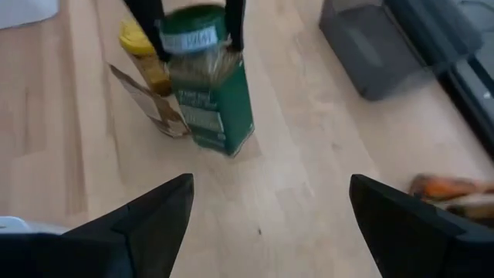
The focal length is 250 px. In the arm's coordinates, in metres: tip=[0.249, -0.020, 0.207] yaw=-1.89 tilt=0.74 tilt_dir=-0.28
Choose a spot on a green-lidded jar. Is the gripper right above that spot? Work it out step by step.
Green-lidded jar: at (210, 88)
Going straight down, the gripper lands at: (263, 219)
Error right in the image ≈ -0.037 m
Error up in the image ≈ 0.070 m
Image right, in the arm's axes = (cos(yaw), sin(yaw)) = (cos(-1.89), sin(-1.89)) = (-0.314, -0.949)
Image up, in the arm's axes = (-sin(yaw), cos(yaw)) = (0.949, -0.314)
Move = error right × image right + error up × image up = -0.037 × (-0.314, -0.949) + 0.070 × (0.949, -0.314) = (0.078, 0.013) m
Target = tip + move = (0.249, -0.020) + (0.078, 0.013) = (0.327, -0.007) m
Distance to move = √(0.078² + 0.013²) = 0.079 m
Lined up (within 0.02 m)? 0.079 ≥ 0.02, so no
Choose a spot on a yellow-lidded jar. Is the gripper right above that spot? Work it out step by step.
Yellow-lidded jar: at (134, 42)
Going straight down, the gripper lands at: (263, 219)
Error right in the image ≈ -0.139 m
Error up in the image ≈ 0.177 m
Image right, in the arm's axes = (cos(yaw), sin(yaw)) = (cos(-1.89), sin(-1.89)) = (-0.314, -0.949)
Image up, in the arm's axes = (-sin(yaw), cos(yaw)) = (0.949, -0.314)
Move = error right × image right + error up × image up = -0.139 × (-0.314, -0.949) + 0.177 × (0.949, -0.314) = (0.212, 0.076) m
Target = tip + move = (0.249, -0.020) + (0.212, 0.076) = (0.461, 0.056) m
Distance to move = √(0.212² + 0.076²) = 0.225 m
Lined up (within 0.02 m)? 0.225 ≥ 0.02, so no
